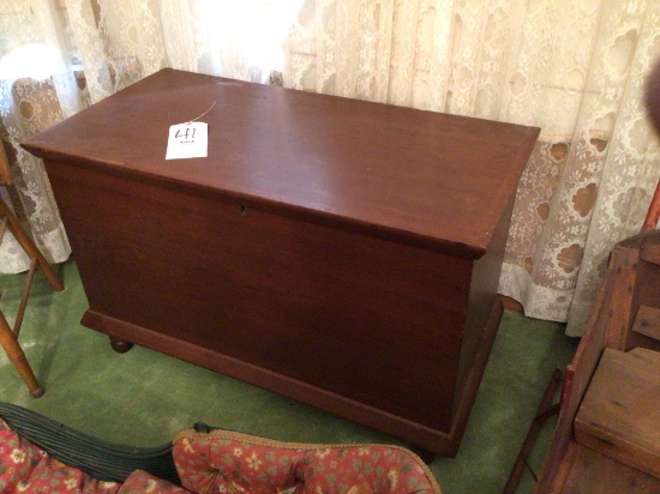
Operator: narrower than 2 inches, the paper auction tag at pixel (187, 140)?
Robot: no
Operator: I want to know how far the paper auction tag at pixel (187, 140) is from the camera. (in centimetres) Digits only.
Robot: 239.3
